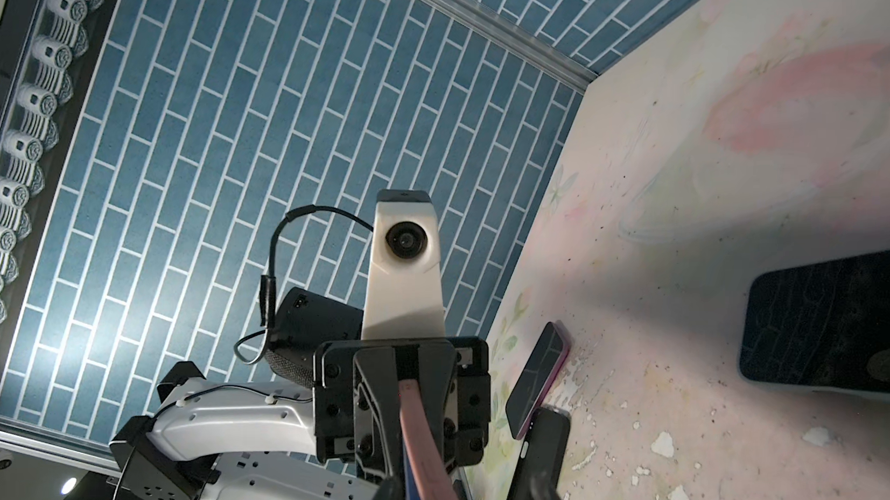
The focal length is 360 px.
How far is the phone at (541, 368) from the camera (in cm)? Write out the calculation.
Real span ~ 15.0 cm
Edges: (510, 429), (562, 330)
Span in the image = sqrt((562 - 510)**2 + (429 - 330)**2) = 112 px
Depth = focal length * real span / span in the image = 360 * 15.0 / 112 = 48.2 cm
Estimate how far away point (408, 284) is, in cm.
18.0
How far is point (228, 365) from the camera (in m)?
0.733
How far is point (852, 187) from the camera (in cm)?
22.4
